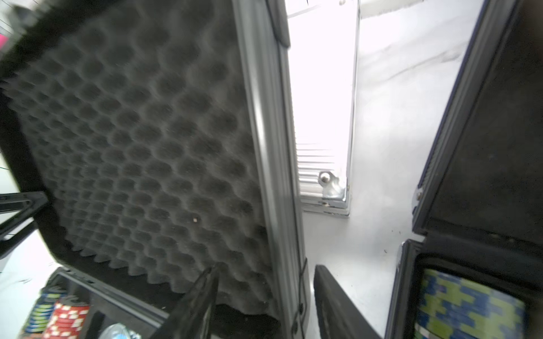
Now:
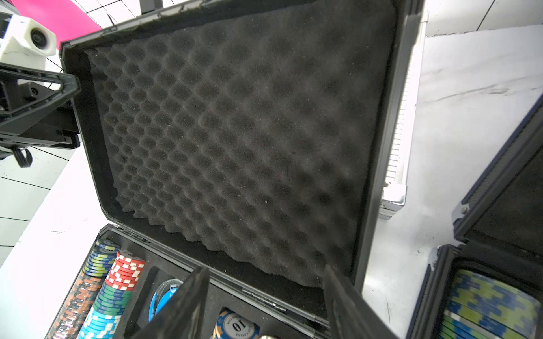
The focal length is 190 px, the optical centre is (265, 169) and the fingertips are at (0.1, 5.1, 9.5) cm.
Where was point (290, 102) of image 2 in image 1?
[181, 100]
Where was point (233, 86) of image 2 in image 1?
[130, 95]
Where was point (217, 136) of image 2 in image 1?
[130, 153]
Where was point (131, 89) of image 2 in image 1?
[47, 117]
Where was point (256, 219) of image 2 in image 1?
[188, 241]
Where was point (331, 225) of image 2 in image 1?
[258, 237]
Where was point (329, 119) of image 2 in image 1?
[226, 112]
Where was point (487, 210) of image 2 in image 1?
[439, 191]
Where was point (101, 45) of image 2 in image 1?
[6, 75]
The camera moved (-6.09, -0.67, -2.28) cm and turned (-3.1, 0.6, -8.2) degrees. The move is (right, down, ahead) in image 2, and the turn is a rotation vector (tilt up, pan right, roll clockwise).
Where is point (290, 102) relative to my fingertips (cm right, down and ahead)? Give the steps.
Match in image 1: (181, 100)
Lens distortion: small
Without the rotation = (181, 100) rotated by (3.1, -0.6, 8.2) degrees = (188, 76)
Shift in x = 188 − 290 = -102 px
Pixels from centre = 188 − 265 = -77 px
Depth = (focal length × move right − pixels from centre × move ahead) ÷ shift = (190 × (-6.09) − (-77) × (-2.28)) ÷ (-102) = (-1157.1 − 175.56) ÷ (-102) = -1332.66 ÷ (-102) = 13.1 cm
Right of the camera ≈ 1.8 cm
Down from the camera ≈ -4.3 cm
Offset = (right, down, depth) − fingertips = (1.8, -4.3, 13.1) − (0.1, 5.1, 9.5) = (1.7, -9.4, 3.6) cm
Would the fingertips close on that exact spot? no
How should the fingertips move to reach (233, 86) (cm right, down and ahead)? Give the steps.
Match in image 1: (130, 95)
Lens distortion: small
Without the rotation = (130, 95) rotated by (3.1, -0.6, 8.2) degrees = (137, 63)
Shift in x = 137 − 233 = -96 px
Pixels from centre = 137 − 265 = -128 px
Depth = (focal length × move right − pixels from centre × move ahead) ÷ shift = (190 × (-6.09) − (-128) × (-2.28)) ÷ (-96) = (-1157.1 − 291.84) ÷ (-96) = -1448.94 ÷ (-96) = 15.1 cm
Right of the camera ≈ -2.5 cm
Down from the camera ≈ -6.1 cm
Offset = (right, down, depth) − fingertips = (-2.5, -6.1, 15.1) − (0.1, 5.1, 9.5) = (-2.6, -11.2, 5.6) cm
Would the fingertips close on that exact spot? no
